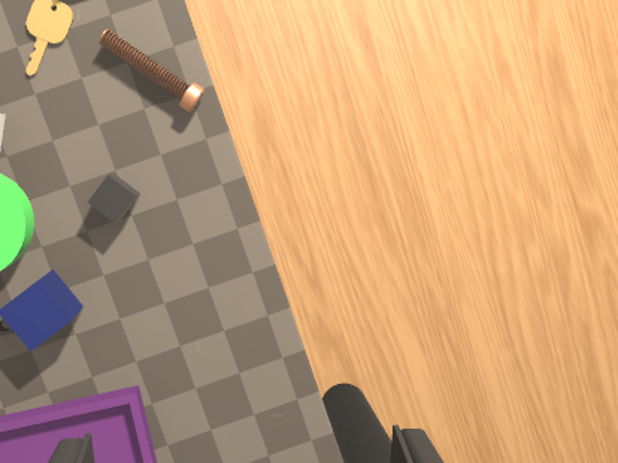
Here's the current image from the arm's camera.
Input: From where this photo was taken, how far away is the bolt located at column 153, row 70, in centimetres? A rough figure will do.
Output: 37 cm
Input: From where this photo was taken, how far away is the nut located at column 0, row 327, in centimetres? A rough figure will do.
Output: 38 cm
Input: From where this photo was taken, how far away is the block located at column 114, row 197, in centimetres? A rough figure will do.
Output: 37 cm
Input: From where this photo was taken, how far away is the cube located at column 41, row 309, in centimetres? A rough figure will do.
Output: 36 cm
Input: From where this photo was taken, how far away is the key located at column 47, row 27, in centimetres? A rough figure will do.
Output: 36 cm
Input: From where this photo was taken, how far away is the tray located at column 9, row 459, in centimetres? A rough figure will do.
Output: 40 cm
